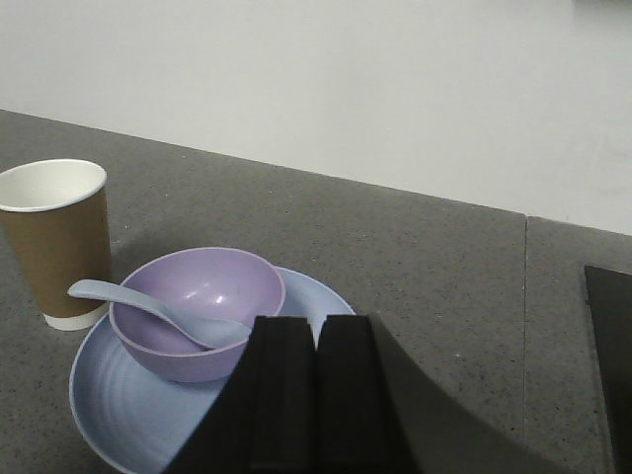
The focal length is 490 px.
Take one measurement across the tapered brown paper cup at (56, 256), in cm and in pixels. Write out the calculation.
Physical size: about 14.6 cm
Endpoints: (51, 160), (60, 329)
Size in the image = sqrt((60 - 51)^2 + (329 - 160)^2) = 169 px
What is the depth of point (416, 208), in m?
0.65
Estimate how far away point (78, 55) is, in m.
0.80
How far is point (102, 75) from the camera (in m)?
0.80
